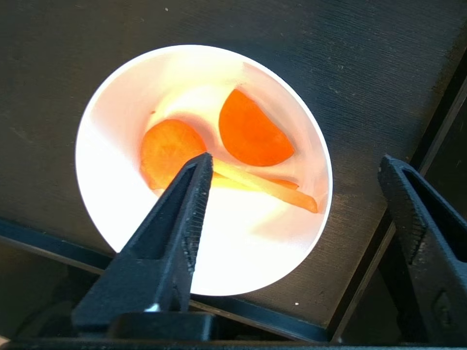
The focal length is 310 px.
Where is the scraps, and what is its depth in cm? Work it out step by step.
Location: (252, 135)
Opposite edges: (222, 106), (275, 164)
Size in pixels = sqrt((275 - 222)^2 + (164 - 106)^2) = 79 px
True size: about 4.4 cm
Distance from the camera = focal length * true size / size in pixels = 310 * 4.4 / 79 = 17.3 cm
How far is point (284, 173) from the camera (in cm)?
18.6
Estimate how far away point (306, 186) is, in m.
0.17
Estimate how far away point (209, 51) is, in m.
0.13
